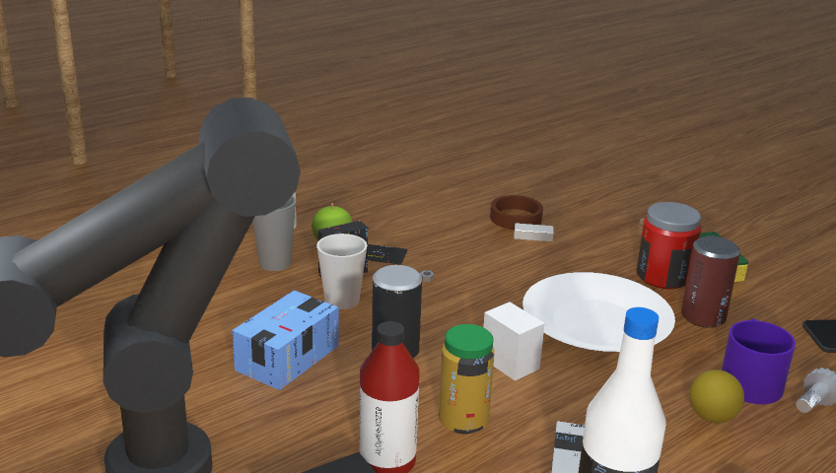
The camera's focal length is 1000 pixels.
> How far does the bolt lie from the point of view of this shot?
I'd estimate 1.28 meters.
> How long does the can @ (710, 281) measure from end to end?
That's around 0.13 meters.
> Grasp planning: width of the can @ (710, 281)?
About 0.06 meters across.
